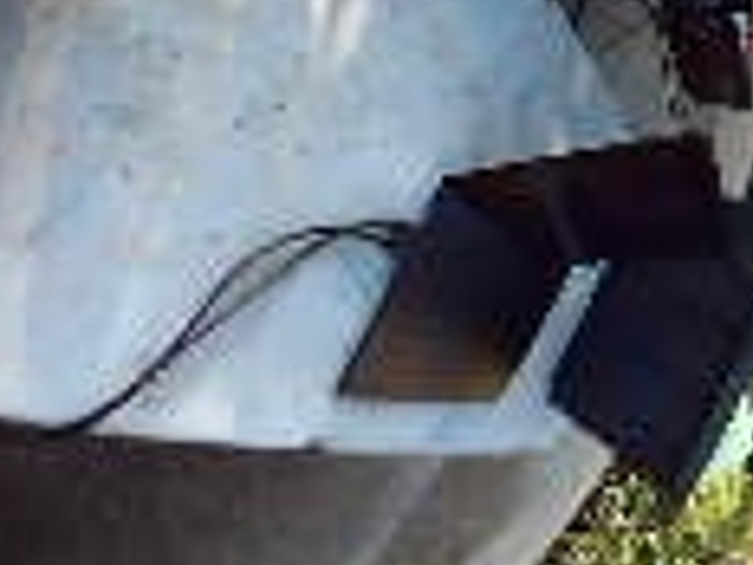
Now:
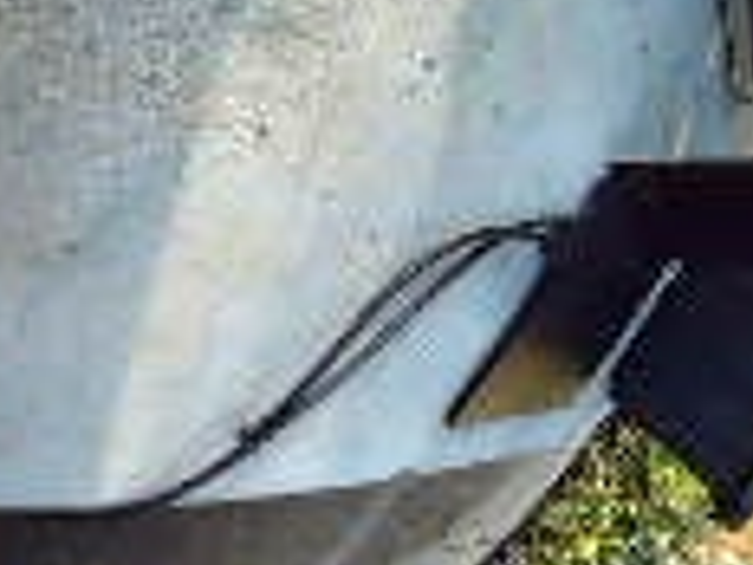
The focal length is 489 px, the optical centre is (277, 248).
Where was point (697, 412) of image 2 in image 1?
[641, 409]
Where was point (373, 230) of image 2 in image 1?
[217, 226]
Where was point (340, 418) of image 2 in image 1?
[229, 372]
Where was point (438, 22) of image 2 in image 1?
[240, 94]
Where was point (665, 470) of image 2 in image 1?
[683, 500]
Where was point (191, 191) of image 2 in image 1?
[91, 200]
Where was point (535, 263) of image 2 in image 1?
[383, 259]
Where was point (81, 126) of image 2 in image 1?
[30, 166]
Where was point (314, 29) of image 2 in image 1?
[153, 109]
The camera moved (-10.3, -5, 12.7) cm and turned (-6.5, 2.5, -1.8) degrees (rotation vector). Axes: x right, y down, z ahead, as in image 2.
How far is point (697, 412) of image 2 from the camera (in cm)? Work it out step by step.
Same point in image 1: (641, 409)
Lens distortion: too large to triangulate
Depth by eye ≈ 54.4 cm
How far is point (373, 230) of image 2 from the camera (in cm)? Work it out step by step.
Same point in image 1: (217, 226)
Lens distortion: small
Corrected for the turn = (217, 226) rotated by (6.5, -2.5, 1.8) degrees = (196, 167)
Parallax in x = 196 - 373 = -177 px
Pixels from centre = 196 - 277 = -81 px
Depth = (focal length * move right - pixels from centre * move ahead) / parallax = (489 * (-10.3) - (-81) * 12.7) / (-177) = (-5036.7 - (-1028.7)) / (-177) = -4008 / (-177) = 22.6 cm
